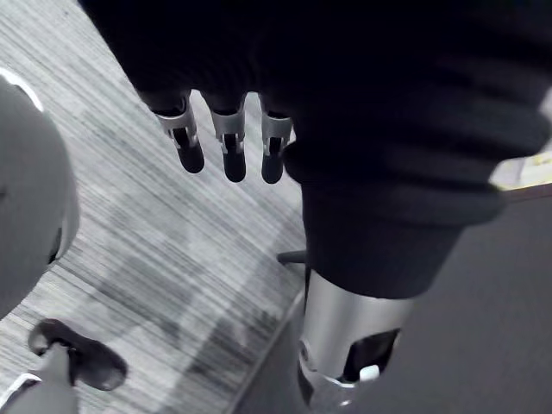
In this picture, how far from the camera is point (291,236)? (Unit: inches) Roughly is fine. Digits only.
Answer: 28
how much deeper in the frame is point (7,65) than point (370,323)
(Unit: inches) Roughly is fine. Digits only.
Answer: 17
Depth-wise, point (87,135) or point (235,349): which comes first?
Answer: point (87,135)
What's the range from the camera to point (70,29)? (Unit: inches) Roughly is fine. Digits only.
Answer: 21
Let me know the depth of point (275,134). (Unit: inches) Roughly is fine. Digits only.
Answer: 6
